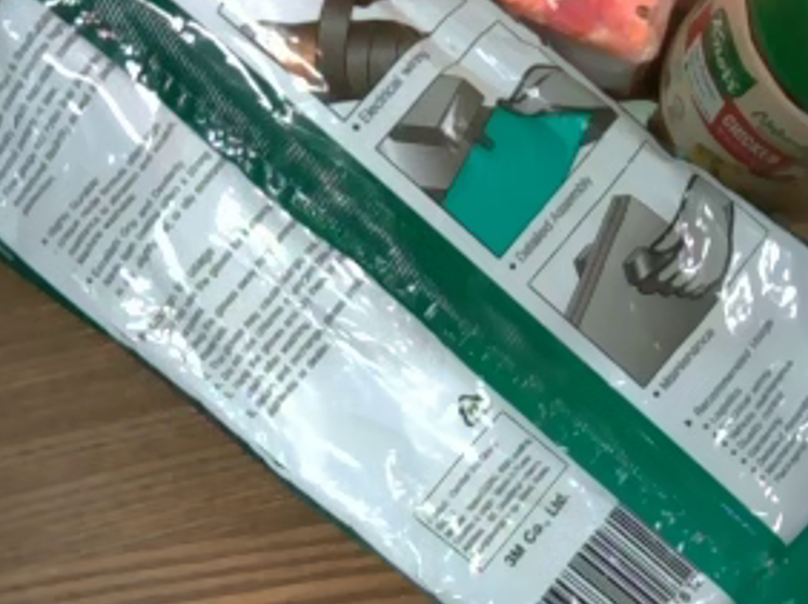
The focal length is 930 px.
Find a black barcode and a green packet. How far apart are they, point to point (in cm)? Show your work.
Black barcode: pixel (608, 602), depth ≈ 23.1 cm
Green packet: pixel (591, 396), depth ≈ 22.5 cm
Gap in the image plane ≈ 5.1 cm
Depth gap = 23.1 − 22.5 = 0.6 cm
Total distance = √(gap in the image plane² + depth gap²) = √(5.1² + 0.6²) = 5.1 cm
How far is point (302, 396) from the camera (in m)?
0.222
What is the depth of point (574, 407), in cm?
22.5
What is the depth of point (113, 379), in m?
0.250
